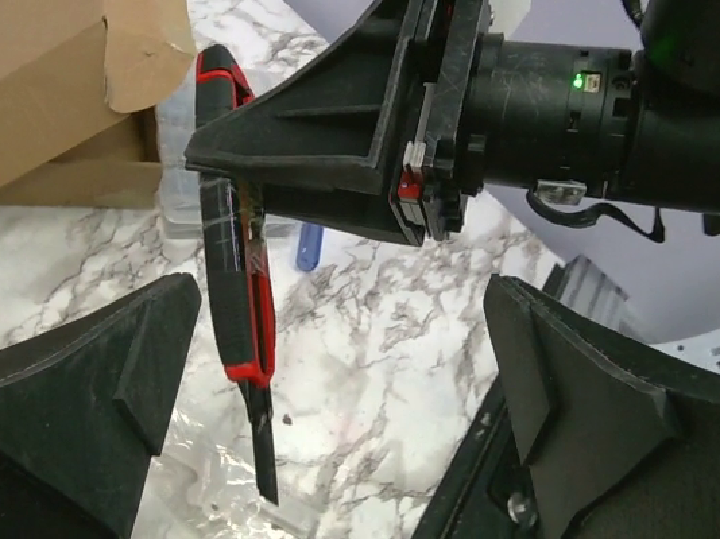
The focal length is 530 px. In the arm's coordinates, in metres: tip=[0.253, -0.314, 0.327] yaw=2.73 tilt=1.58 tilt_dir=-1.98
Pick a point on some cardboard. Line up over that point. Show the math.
Cardboard: pixel (61, 34)
Spot straight below the gripper: (260, 385)
Gap right in the picture ~ -0.145 m
Gap up in the picture ~ 0.229 m
Picture right, in the arm's axes = (cos(yaw), sin(yaw)) = (cos(2.73), sin(2.73)) = (-0.916, 0.400)
Picture up, in the arm's axes = (-sin(yaw), cos(yaw)) = (-0.400, -0.916)
Move = gap right * picture right + gap up * picture up = -0.145 * (-0.916, 0.400) + 0.229 * (-0.400, -0.916) = (0.041, -0.268) m
Target = tip + move = (0.253, -0.314) + (0.041, -0.268) = (0.294, -0.582) m
Distance to move = sqrt(0.041**2 + (-0.268)**2) = 0.271 m
Lined up before moving (within 0.02 m)? 0.271 >= 0.02, so no
